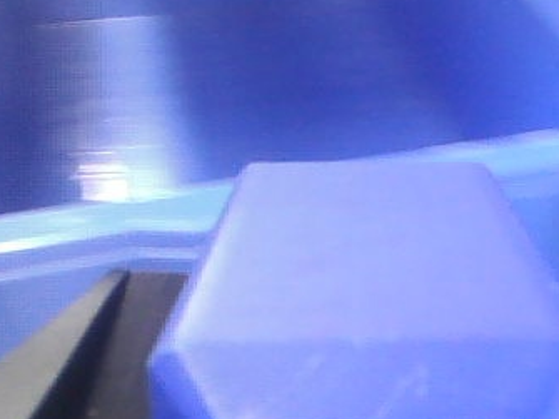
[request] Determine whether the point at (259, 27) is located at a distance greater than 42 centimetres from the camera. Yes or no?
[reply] Yes.
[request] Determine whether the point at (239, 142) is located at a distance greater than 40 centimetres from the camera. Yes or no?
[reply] Yes.
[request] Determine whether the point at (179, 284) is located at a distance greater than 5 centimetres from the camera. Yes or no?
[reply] Yes.
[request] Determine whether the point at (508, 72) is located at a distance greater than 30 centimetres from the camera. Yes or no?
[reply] Yes.
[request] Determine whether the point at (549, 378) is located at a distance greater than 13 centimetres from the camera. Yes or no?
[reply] No.
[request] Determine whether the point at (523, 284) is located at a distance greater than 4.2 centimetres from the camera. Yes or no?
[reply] Yes.
